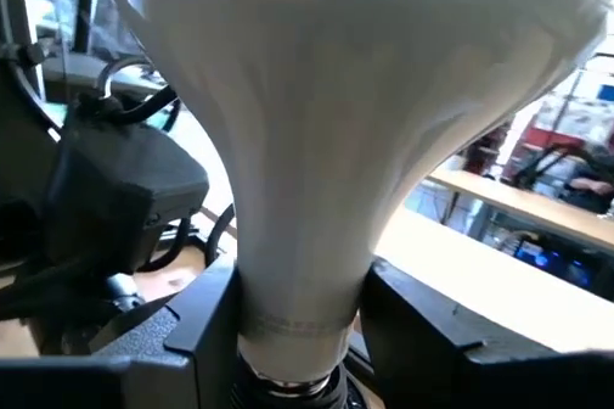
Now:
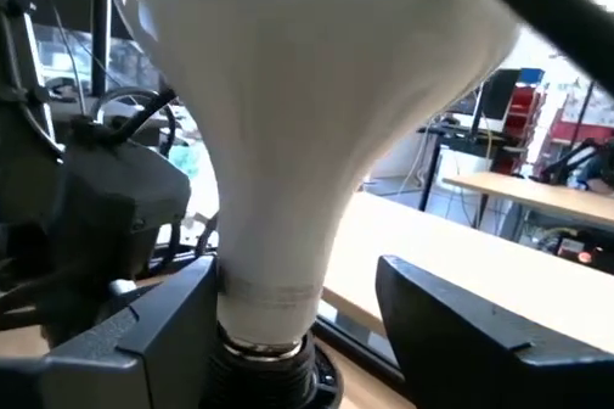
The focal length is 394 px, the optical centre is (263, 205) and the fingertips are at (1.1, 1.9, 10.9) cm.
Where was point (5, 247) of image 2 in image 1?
out of view
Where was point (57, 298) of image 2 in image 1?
[51, 291]
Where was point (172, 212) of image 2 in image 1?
[188, 207]
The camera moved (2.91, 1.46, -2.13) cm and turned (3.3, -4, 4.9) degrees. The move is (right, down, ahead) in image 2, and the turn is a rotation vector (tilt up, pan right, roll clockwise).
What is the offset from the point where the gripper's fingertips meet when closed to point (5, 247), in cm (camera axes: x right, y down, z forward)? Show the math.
In image 1: out of view, so can't triangulate
Depth ≈ 20.8 cm
Right of the camera ≈ -13.8 cm
Down from the camera ≈ 2.3 cm
Offset = (right, down, depth) - fingertips = (-13.8, 2.3, 20.8) - (1.1, 1.9, 10.9) = (-14.9, 0.4, 9.9) cm
If I closed now, would that point be between the fingertips? no
